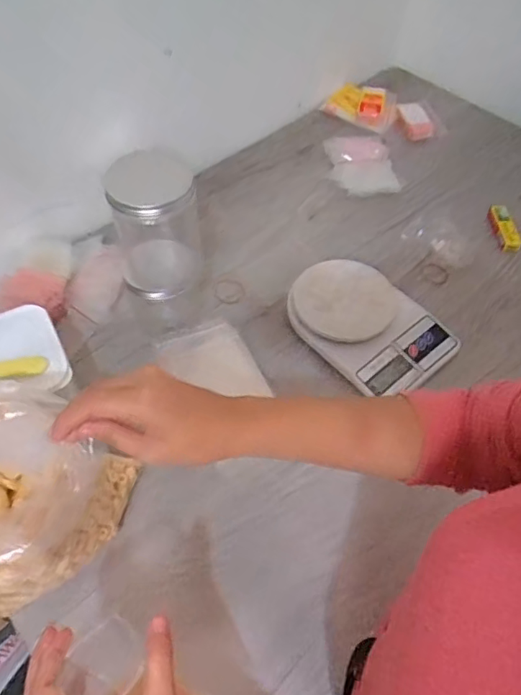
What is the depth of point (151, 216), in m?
0.559
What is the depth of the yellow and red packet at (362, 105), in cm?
97.6
